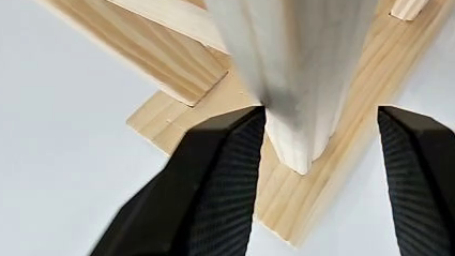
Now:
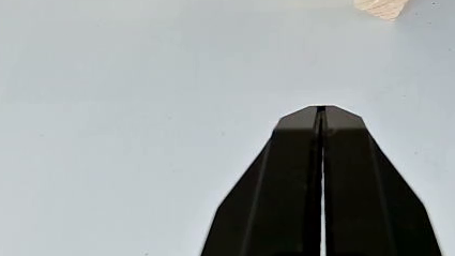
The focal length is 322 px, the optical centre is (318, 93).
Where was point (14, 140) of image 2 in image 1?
out of view
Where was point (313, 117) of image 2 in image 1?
on the gripper
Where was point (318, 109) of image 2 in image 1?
on the gripper
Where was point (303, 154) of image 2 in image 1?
on the gripper
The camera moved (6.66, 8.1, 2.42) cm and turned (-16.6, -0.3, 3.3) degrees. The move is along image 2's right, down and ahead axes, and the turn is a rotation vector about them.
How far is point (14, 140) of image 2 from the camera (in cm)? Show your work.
Match in image 1: out of view, so can't triangulate
Depth ≈ 17.3 cm
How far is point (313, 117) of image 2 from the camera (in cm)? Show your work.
Match in image 1: it moves with the camera, so can't triangulate
Depth ≈ 8.5 cm
